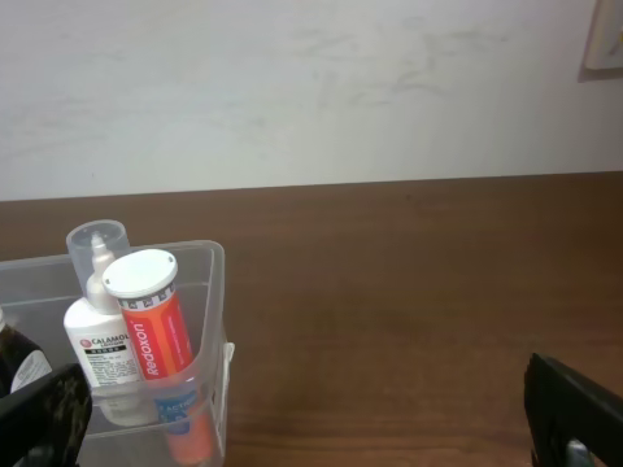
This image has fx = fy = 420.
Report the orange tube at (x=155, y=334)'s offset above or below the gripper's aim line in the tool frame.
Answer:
0.058 m down
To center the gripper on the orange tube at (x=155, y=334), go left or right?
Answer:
Left
